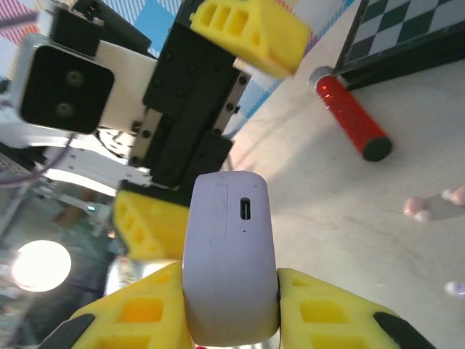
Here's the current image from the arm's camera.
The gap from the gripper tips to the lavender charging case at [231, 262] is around 24 mm.
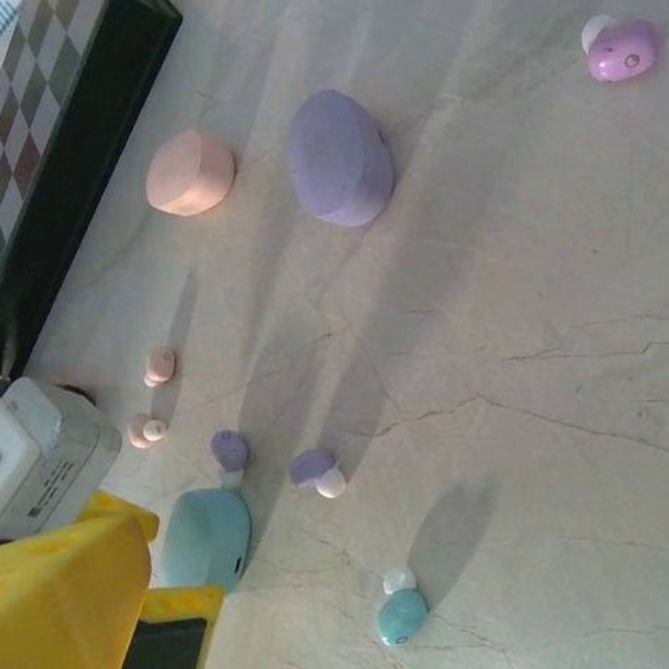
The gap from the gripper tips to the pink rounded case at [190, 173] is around 265 mm.
